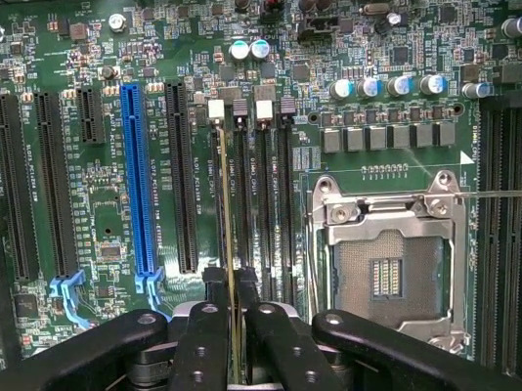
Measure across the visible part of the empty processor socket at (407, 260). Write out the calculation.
Actual size ≈ 6.8 cm
Edges: (327, 260), (466, 260)
Size in the image = 466 - 327 = 139 px
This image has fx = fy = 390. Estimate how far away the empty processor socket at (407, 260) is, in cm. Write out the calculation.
Distance from the camera = focal length · actual size / size in the image = 390 · 6.8 / 139 = 19.1 cm
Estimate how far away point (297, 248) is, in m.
0.19
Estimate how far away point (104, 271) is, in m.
0.20
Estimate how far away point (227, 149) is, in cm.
18.4
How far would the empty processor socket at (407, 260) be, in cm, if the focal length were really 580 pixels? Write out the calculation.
Distance from the camera = focal length · actual size / size in the image = 580 · 6.8 / 139 = 28.4 cm
